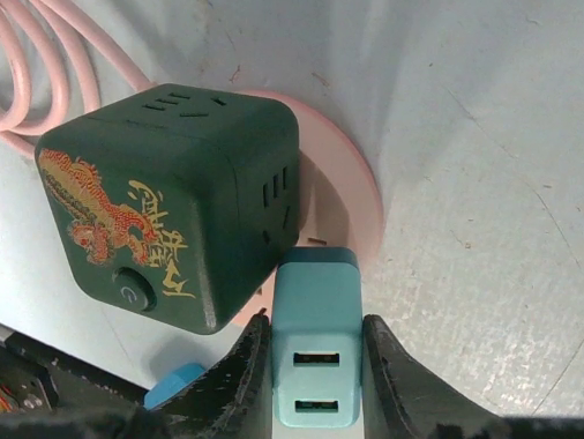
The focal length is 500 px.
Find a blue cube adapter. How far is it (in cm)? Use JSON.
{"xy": [316, 314], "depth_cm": 13.8}
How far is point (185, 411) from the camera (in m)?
0.08
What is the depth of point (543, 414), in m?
0.23
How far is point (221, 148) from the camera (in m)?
0.13
